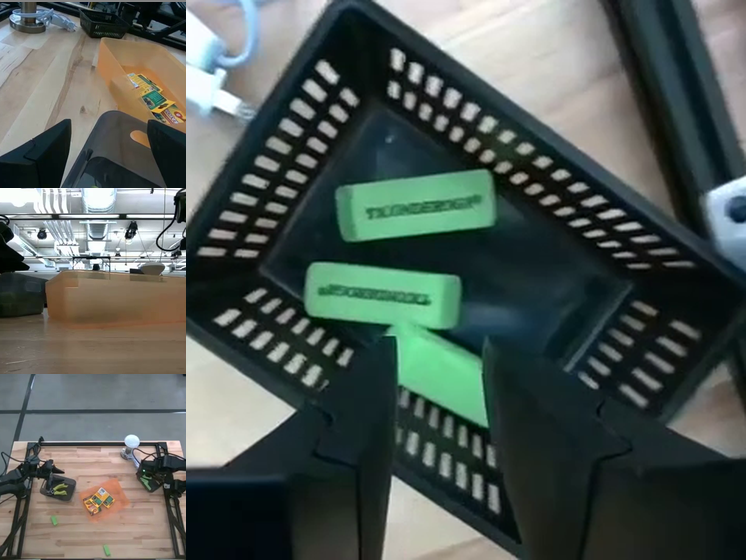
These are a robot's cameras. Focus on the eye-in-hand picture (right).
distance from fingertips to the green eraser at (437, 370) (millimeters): 87
